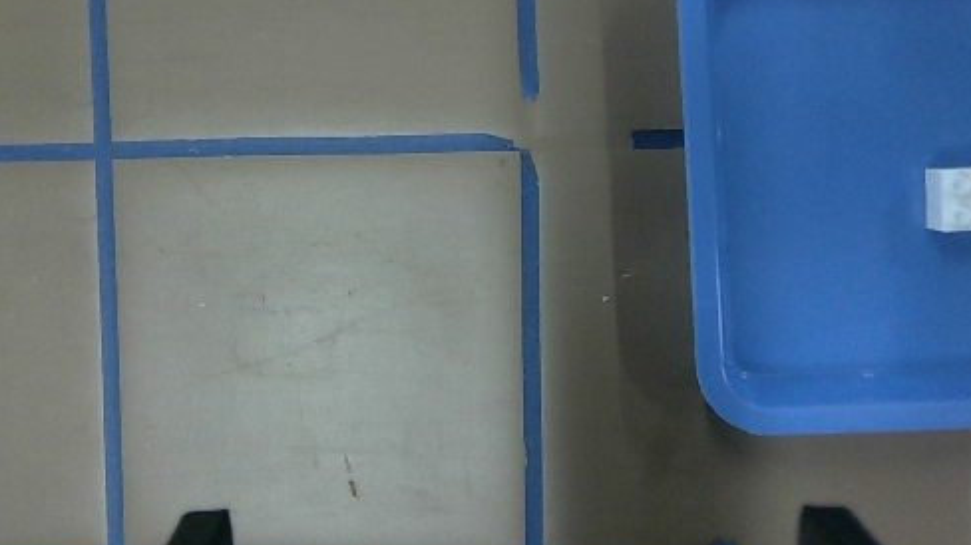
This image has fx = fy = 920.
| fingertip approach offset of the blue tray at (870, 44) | 348 millimetres |
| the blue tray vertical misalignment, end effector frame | 95 millimetres up |
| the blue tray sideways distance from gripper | 210 millimetres to the right |
